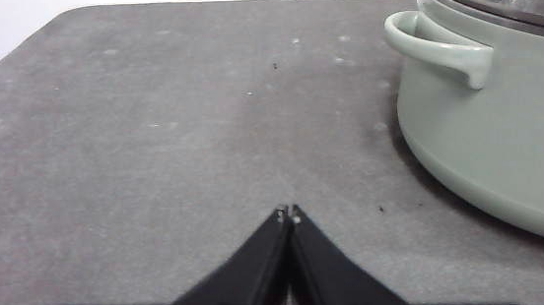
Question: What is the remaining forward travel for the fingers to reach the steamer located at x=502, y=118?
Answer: about 5 inches

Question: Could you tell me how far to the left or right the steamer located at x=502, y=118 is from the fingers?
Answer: right 5 inches

